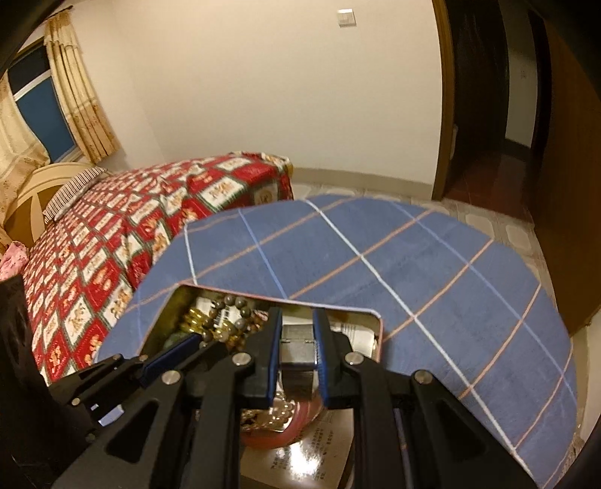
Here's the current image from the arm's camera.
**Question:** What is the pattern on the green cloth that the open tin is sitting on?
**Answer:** The cloth is blue, with crossing white and orange lines.

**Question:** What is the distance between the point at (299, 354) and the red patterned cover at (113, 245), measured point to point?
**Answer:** 48.8 cm

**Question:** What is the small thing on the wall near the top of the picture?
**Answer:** A light switch

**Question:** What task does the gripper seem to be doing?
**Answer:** It seems to be picking up or putting down a shiny metal item at a tin of jewelry.

